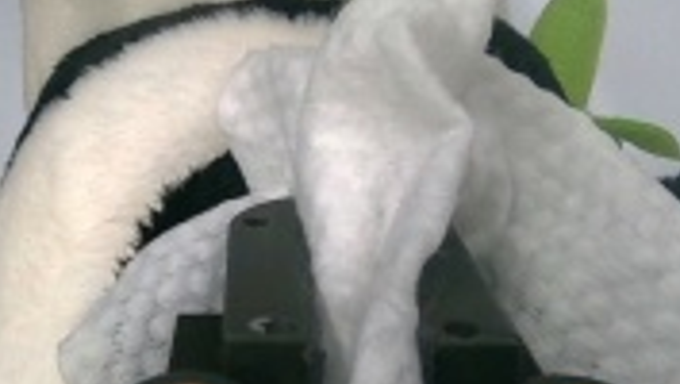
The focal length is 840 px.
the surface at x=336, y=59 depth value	4.2 in
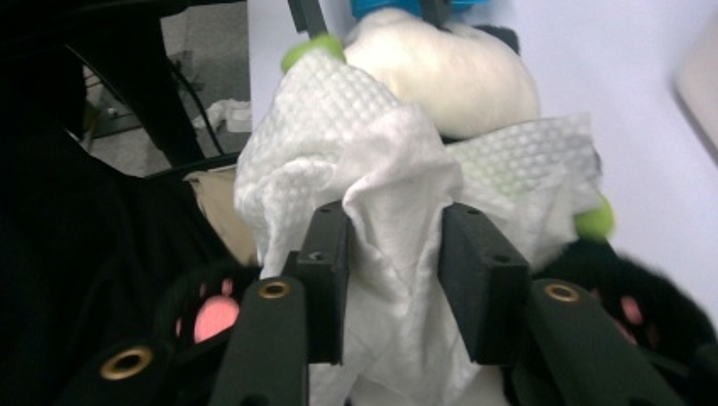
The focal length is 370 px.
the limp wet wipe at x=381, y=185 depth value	3.9 in
